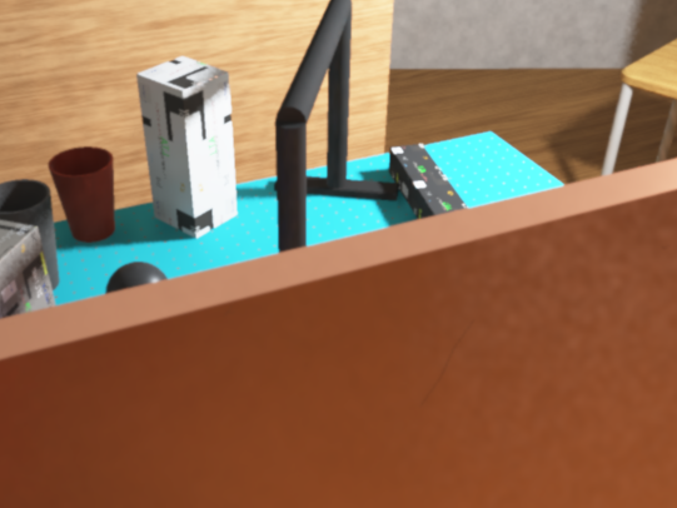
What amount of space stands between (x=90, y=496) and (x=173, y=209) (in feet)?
2.312

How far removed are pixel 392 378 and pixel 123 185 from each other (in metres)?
1.144

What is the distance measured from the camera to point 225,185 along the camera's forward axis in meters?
0.969

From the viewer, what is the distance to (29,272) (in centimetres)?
67.4

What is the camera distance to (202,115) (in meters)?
0.892

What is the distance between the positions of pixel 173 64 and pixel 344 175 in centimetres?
25.9

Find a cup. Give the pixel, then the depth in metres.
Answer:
(85, 192), 0.903 metres

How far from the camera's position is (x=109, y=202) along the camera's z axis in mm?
935

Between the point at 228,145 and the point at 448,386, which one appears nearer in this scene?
the point at 448,386

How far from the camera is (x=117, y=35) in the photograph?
1.241 m

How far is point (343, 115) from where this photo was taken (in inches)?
38.90

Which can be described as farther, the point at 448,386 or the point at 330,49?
the point at 330,49

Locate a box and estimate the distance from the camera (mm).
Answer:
(423, 182), 1008 mm

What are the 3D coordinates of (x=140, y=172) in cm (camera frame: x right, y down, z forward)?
(-34.1, -14.1, 138.1)

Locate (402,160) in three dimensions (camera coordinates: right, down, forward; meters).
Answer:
(0.082, -0.120, 1.053)

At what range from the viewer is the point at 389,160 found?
109.3 cm

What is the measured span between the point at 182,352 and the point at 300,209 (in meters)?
0.445

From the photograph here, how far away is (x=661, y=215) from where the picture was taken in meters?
0.334
